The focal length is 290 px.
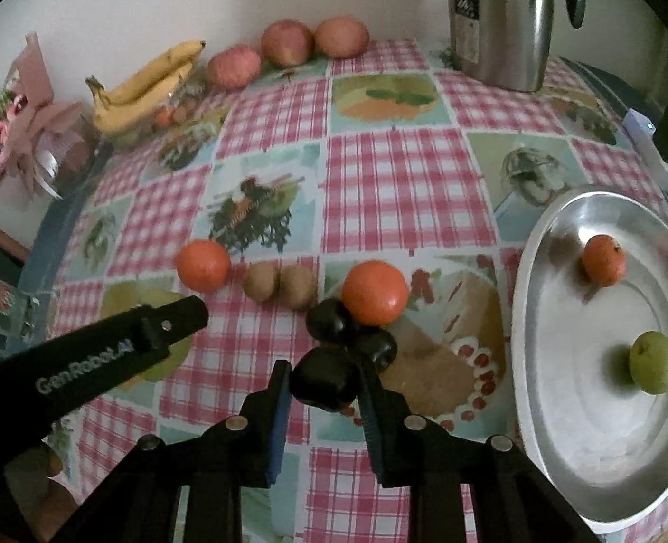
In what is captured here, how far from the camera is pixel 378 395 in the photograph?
0.09 m

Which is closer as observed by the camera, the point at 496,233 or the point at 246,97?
the point at 496,233

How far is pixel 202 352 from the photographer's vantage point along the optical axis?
0.612 feet

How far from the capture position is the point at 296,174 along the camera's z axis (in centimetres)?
23.6

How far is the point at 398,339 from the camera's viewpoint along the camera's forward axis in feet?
0.54

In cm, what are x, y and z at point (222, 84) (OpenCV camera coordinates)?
(-15.2, -26.8, 32.9)

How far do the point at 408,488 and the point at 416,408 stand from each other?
0.156 ft

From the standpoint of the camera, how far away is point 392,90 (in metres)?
0.26

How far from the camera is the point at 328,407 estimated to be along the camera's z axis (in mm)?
109

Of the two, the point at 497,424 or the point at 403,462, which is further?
the point at 497,424

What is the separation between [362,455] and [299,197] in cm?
18.6

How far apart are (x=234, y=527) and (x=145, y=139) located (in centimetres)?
50.2

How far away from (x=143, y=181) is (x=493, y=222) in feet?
1.25

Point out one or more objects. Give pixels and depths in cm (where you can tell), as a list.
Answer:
- small orange fruit (603,260)
- small green fruit (653,369)
- worktop (408,176): 21.0 cm
- steel jug (498,24)
- dark plum (324,378): 10.7 cm
- steel tray (560,442)

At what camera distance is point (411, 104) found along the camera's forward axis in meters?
0.25

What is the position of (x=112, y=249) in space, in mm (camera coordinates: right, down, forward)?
(-253, -31, 264)

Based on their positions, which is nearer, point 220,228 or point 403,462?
point 403,462

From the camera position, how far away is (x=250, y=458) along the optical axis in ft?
0.21
